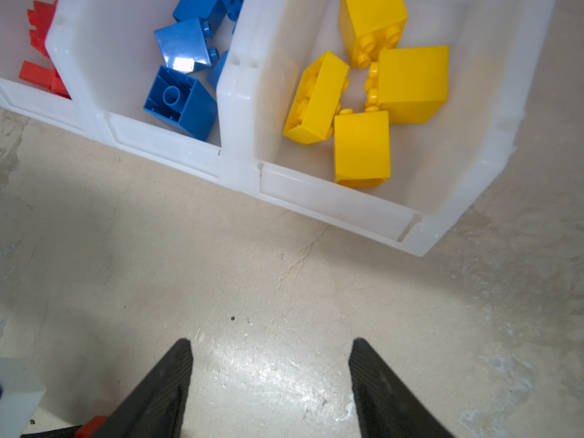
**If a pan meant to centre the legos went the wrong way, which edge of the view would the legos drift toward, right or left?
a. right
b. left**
a. right

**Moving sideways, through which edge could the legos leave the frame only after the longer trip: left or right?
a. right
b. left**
b. left

